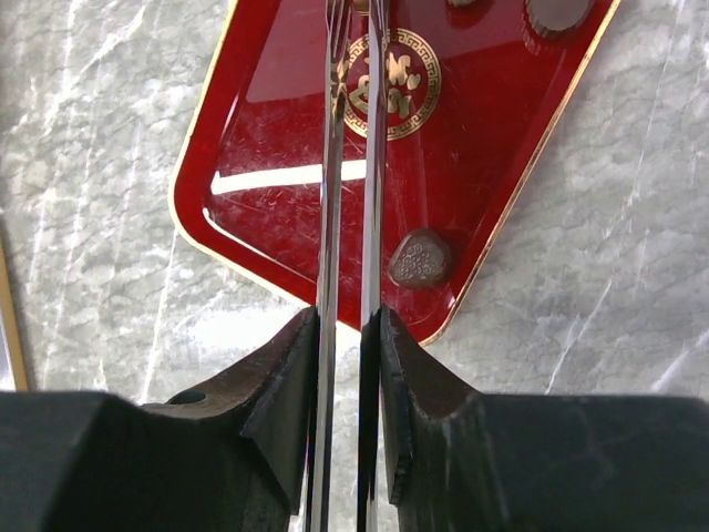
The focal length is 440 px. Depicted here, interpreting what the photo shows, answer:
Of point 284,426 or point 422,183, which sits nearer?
point 284,426

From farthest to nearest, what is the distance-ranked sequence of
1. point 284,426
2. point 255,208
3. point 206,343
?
point 206,343 → point 255,208 → point 284,426

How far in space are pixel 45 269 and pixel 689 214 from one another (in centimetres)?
38.1

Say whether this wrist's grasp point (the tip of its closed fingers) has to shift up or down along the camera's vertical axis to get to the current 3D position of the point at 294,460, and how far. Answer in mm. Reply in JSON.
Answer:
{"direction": "down", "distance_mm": 28}

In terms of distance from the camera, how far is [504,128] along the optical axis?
210 mm

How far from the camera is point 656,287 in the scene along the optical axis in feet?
0.670

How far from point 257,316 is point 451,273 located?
0.386ft

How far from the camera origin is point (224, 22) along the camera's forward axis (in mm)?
241

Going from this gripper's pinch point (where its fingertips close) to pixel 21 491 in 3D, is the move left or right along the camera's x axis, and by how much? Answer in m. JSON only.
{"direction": "left", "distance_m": 0.018}

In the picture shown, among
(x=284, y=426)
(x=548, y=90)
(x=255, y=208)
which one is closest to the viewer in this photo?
(x=284, y=426)

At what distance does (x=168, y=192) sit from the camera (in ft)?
0.865

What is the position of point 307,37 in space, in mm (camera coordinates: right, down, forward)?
(-29, -120, 229)

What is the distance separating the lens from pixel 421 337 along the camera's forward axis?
21.7 cm

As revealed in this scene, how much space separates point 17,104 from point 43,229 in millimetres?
83

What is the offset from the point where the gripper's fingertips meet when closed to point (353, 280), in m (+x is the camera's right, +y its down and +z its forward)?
(0.000, -0.009, 0.089)

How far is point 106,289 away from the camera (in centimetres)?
28.5

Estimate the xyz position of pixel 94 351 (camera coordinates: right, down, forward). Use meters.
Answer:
(-0.183, 0.060, 0.294)

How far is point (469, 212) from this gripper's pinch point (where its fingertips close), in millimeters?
102

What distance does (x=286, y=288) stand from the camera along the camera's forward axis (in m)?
0.232

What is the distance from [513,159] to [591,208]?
0.144 ft

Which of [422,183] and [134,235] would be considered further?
[134,235]

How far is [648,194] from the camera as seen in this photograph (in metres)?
0.200

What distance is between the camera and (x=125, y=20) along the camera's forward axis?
0.256 meters

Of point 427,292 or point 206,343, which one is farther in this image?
point 206,343

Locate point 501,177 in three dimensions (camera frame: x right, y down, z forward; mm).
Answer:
(68, -42, 213)

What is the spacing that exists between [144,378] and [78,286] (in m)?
0.077

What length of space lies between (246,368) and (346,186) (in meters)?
0.156
